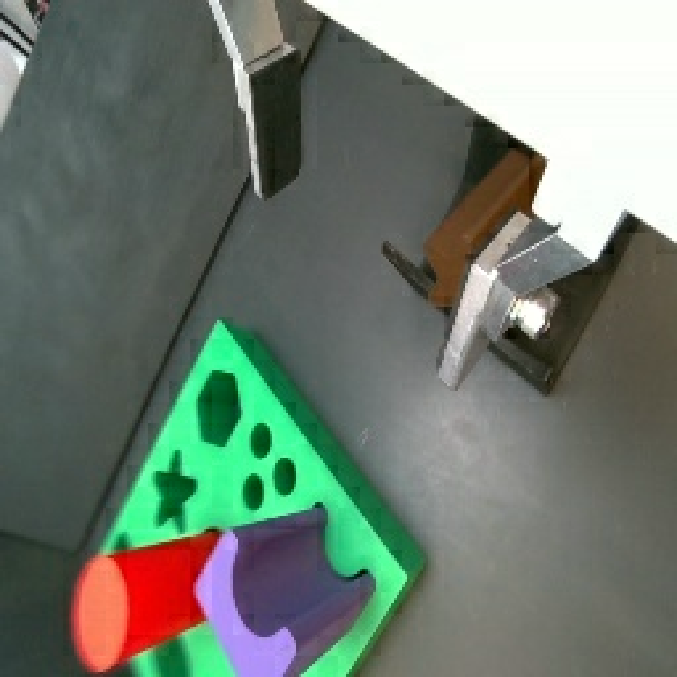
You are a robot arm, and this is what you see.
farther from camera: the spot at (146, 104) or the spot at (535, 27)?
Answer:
spot at (146, 104)
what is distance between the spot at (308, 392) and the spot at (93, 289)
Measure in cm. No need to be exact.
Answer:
25
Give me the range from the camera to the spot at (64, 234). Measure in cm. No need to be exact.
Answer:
42
